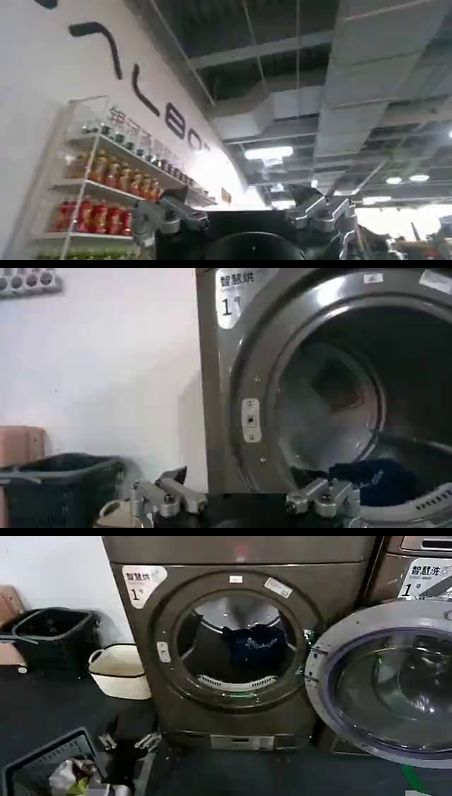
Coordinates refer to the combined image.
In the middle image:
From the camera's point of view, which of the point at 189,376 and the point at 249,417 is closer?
the point at 249,417

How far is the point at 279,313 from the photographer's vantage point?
6.9 cm

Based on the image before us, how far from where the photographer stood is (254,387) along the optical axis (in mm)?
70

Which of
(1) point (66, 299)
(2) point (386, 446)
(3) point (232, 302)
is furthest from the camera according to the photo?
(1) point (66, 299)

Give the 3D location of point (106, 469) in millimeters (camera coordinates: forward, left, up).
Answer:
(172, 89, -50)

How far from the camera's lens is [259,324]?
6.9 cm

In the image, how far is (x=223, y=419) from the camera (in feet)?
0.229

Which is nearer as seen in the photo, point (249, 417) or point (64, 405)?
point (249, 417)

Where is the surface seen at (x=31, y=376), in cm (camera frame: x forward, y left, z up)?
(21.0, 17.7, 2.3)

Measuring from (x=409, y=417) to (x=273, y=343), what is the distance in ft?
0.409

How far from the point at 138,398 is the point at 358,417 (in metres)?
0.169

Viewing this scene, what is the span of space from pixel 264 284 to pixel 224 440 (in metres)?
0.047

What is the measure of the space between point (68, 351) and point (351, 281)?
0.736 feet

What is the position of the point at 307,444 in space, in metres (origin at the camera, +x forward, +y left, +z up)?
(0.168, -0.058, -0.031)

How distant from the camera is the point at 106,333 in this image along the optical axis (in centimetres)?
20.0

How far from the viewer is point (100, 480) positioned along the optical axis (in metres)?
0.170

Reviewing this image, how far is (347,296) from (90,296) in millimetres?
216

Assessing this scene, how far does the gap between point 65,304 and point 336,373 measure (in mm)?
235

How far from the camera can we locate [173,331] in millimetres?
193

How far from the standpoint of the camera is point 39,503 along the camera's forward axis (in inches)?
6.05

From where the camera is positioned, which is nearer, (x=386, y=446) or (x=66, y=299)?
(x=386, y=446)

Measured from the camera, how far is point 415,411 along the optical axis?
0.456ft

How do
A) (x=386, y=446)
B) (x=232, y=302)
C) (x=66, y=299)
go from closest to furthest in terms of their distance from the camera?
(x=232, y=302)
(x=386, y=446)
(x=66, y=299)
